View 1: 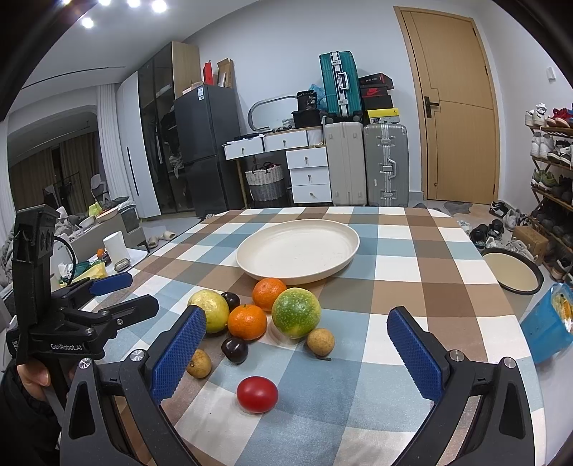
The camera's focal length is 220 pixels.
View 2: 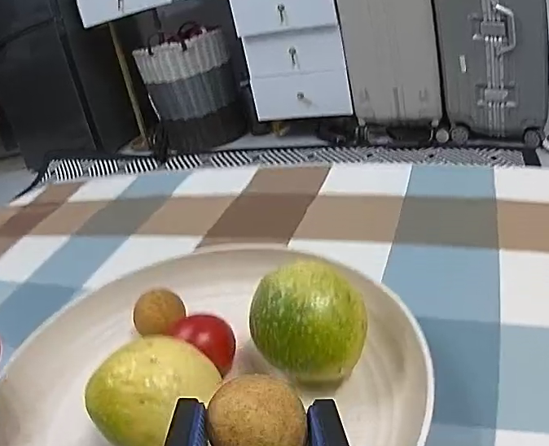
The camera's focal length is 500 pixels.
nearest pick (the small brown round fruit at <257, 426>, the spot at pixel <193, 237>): small brown round fruit at <257, 426>
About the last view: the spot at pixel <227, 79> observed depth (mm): 1928
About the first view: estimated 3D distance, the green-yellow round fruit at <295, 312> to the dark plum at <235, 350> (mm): 71
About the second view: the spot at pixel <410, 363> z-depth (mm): 194
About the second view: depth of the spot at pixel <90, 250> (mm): 386
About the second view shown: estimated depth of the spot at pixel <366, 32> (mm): 1557
